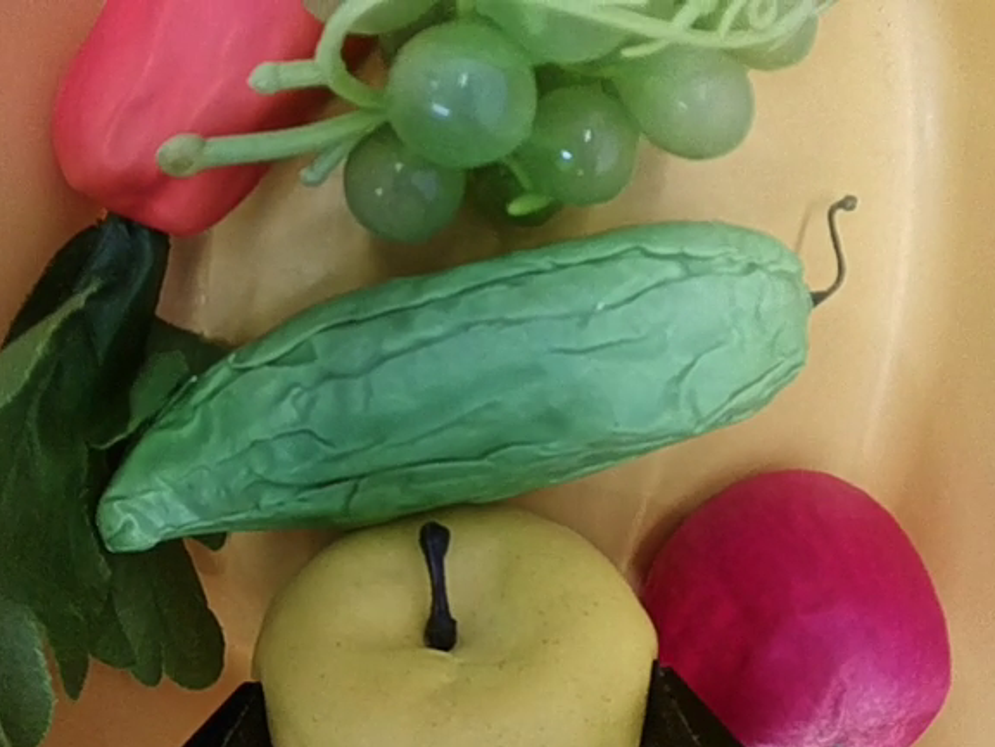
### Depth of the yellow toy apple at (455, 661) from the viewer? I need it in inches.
3.3 inches

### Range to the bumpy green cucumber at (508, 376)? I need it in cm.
8.5 centimeters

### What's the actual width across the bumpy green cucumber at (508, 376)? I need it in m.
0.037 meters

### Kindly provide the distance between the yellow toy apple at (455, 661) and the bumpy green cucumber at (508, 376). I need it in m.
0.043 meters

